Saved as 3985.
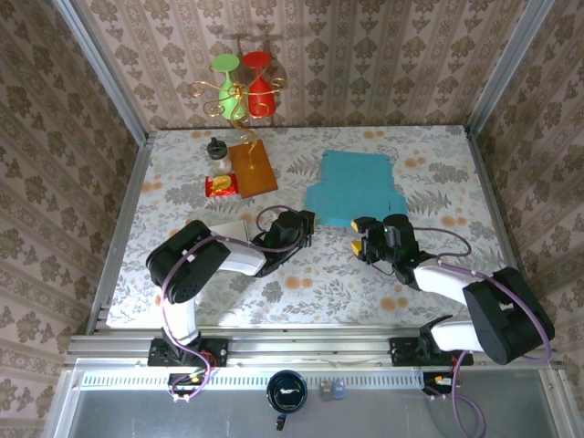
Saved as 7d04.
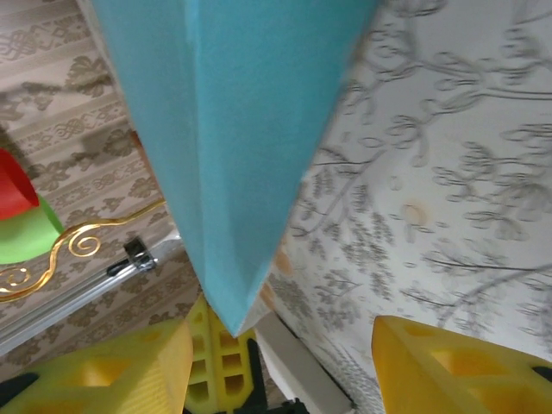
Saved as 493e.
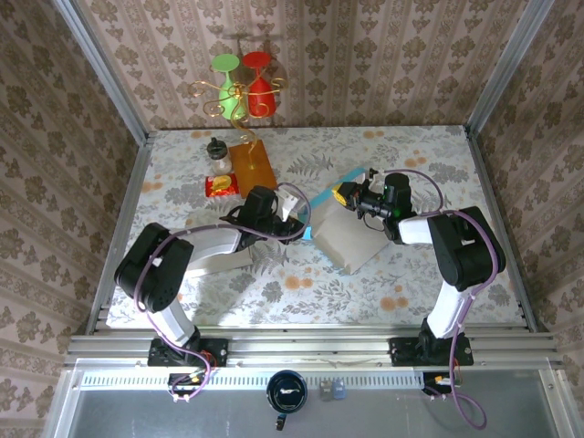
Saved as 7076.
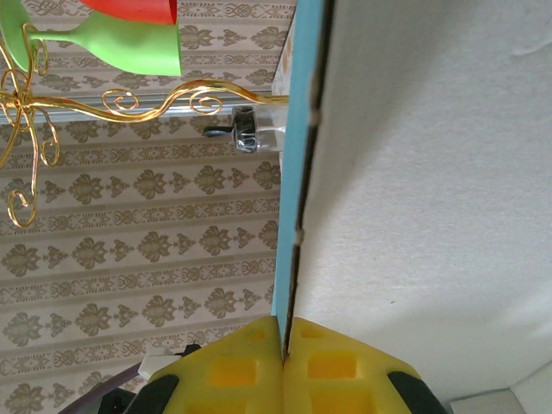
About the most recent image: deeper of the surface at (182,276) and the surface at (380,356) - The surface at (182,276).
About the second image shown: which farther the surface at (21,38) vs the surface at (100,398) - The surface at (21,38).
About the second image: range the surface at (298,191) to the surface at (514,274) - 4.3 inches.
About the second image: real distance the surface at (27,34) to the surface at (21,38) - 0.3 inches.
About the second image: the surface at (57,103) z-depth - 19.3 inches.
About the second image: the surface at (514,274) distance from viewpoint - 4.0 inches.
